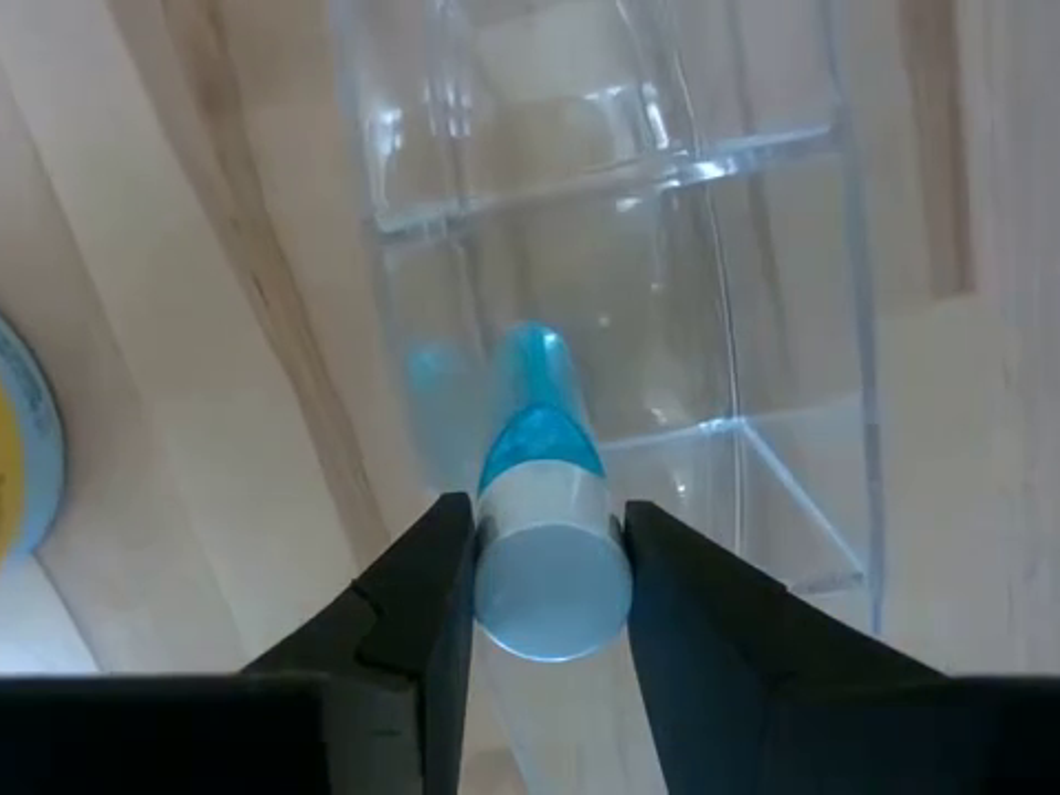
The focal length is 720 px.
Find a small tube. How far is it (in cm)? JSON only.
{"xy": [537, 542], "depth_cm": 9.2}
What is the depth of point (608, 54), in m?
0.16
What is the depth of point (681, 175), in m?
0.17
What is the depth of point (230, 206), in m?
0.18
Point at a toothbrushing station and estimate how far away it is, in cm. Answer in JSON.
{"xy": [654, 332], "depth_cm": 18.0}
